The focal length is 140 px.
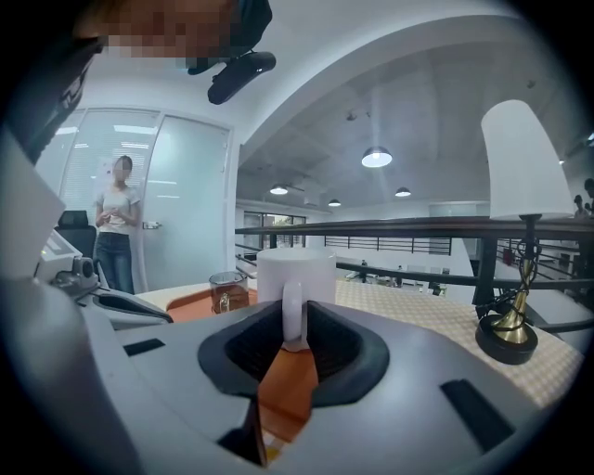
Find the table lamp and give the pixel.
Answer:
[522, 185]

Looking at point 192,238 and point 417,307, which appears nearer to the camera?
point 417,307

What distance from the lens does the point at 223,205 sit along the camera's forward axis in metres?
1.514

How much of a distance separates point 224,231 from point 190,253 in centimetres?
44.8

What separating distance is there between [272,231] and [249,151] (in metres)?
1.375

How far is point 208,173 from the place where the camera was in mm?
1371

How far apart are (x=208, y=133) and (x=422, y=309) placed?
88.22 inches

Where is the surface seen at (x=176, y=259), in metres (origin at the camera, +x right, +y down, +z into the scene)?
(-1.289, 0.231, 1.206)

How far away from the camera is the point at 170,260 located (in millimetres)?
1159

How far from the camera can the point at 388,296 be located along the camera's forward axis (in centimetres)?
34.9

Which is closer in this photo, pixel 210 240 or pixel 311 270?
pixel 311 270

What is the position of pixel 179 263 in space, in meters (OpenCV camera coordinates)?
(-1.274, 0.283, 1.229)

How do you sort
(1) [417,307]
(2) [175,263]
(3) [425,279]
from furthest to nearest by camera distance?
(2) [175,263]
(3) [425,279]
(1) [417,307]

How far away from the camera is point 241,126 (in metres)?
1.522

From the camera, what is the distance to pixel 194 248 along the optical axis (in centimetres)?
133.1

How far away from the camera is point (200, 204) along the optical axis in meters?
1.353

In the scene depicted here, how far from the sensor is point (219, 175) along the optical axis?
1.459 meters

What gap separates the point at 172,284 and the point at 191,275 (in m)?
0.241
